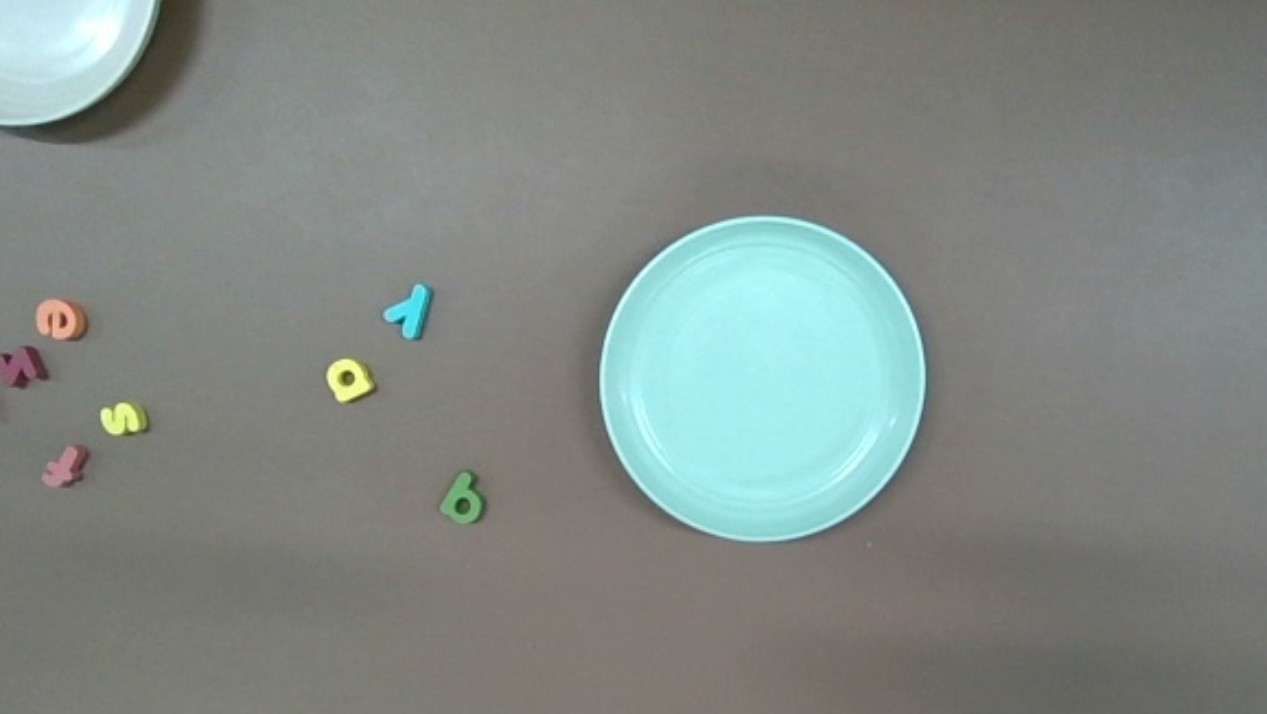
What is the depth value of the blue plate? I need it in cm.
Close to 54 cm.
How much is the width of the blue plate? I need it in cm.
20 cm wide.
